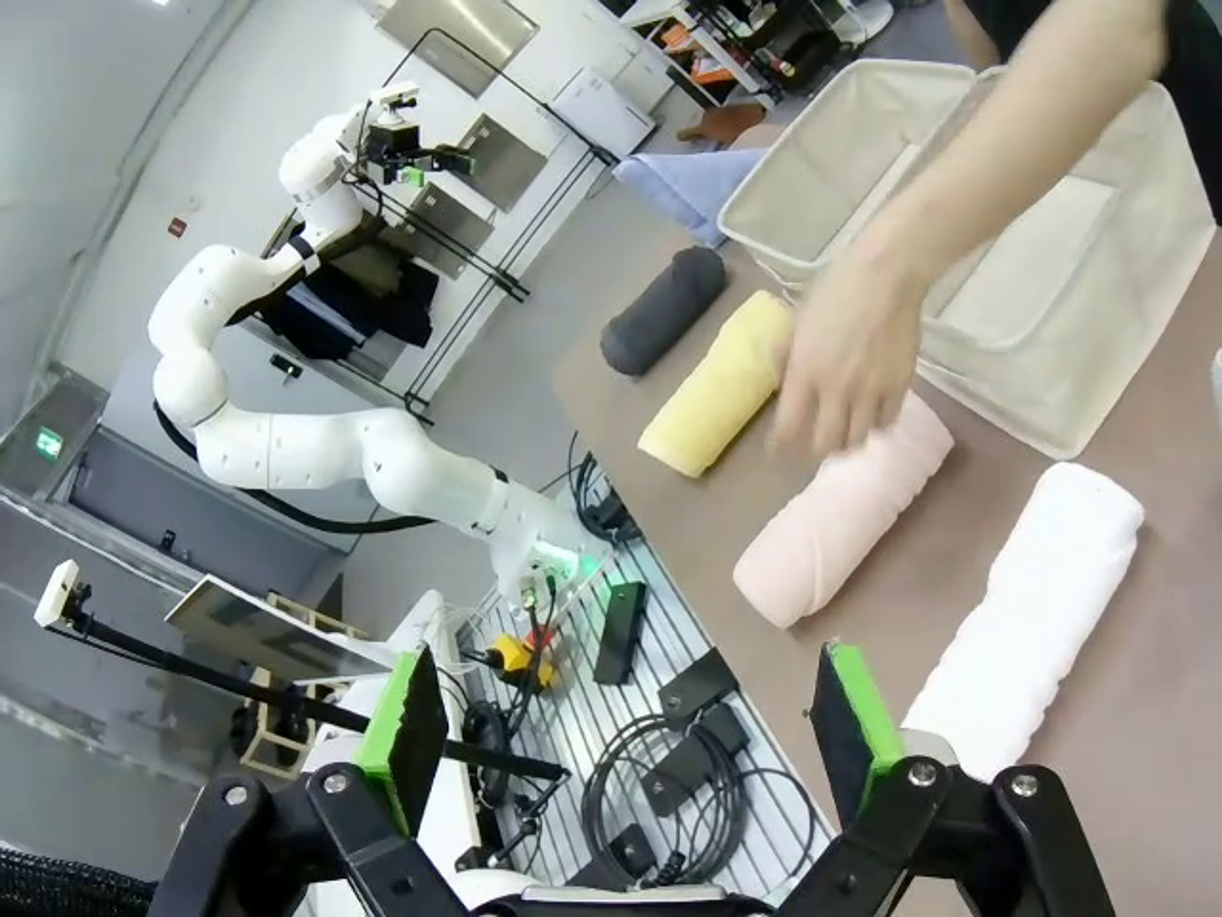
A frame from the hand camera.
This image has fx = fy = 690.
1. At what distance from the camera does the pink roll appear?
Around 0.544 meters
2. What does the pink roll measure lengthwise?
Around 0.217 meters
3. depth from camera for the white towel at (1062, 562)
Around 0.367 meters
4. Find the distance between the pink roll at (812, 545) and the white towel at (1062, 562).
Around 0.213 meters
